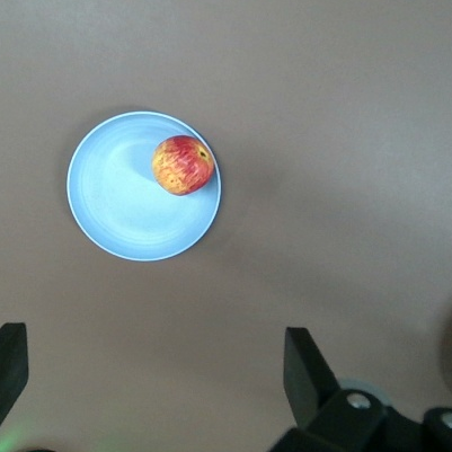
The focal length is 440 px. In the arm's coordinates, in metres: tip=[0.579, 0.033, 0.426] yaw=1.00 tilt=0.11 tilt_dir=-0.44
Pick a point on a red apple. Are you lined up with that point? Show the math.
Red apple: pixel (184, 164)
Spot straight below the gripper: (170, 181)
Gap right in the picture ≈ 0.016 m
Gap up in the picture ≈ 0.021 m
Picture right, in the arm's axes = (cos(yaw), sin(yaw)) = (cos(1.00), sin(1.00)) = (0.540, 0.841)
Picture up, in the arm's axes = (-sin(yaw), cos(yaw)) = (-0.841, 0.540)
Move = gap right * picture right + gap up * picture up = 0.016 * (0.540, 0.841) + 0.021 * (-0.841, 0.540) = (-0.009, 0.025) m
New position = tip + move = (0.579, 0.033) + (-0.009, 0.025) = (0.570, 0.058) m
Length of the move = sqrt((-0.009)^2 + 0.025^2) = 0.027 m
Lined up (within 0.02 m)? 0.027 >= 0.02, so no
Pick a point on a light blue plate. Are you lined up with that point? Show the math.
Light blue plate: pixel (115, 207)
Spot straight below the gripper: (170, 181)
Gap right in the picture ≈ -0.077 m
Gap up in the picture ≈ -0.047 m
Picture right, in the arm's axes = (cos(yaw), sin(yaw)) = (cos(1.00), sin(1.00)) = (0.540, 0.841)
Picture up, in the arm's axes = (-sin(yaw), cos(yaw)) = (-0.841, 0.540)
Move = gap right * picture right + gap up * picture up = -0.077 * (0.540, 0.841) + (-0.047) * (-0.841, 0.540) = (-0.002, -0.090) m
New position = tip + move = (0.579, 0.033) + (-0.002, -0.090) = (0.577, -0.057) m
Length of the move = sqrt((-0.002)^2 + (-0.090)^2) = 0.090 m
Lined up (within 0.02 m)? 0.090 >= 0.02, so no
